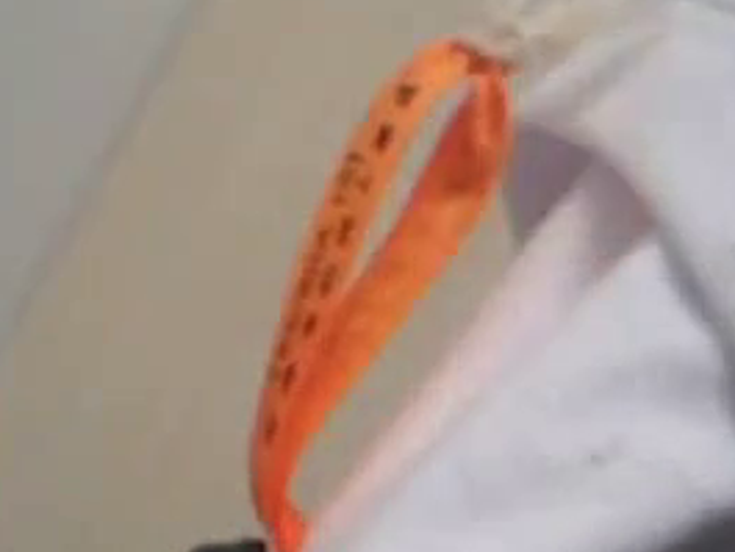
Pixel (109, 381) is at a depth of 19.3 inches.
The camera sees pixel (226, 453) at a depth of 17.7 inches.
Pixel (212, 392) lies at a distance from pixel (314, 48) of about 4.8 inches.
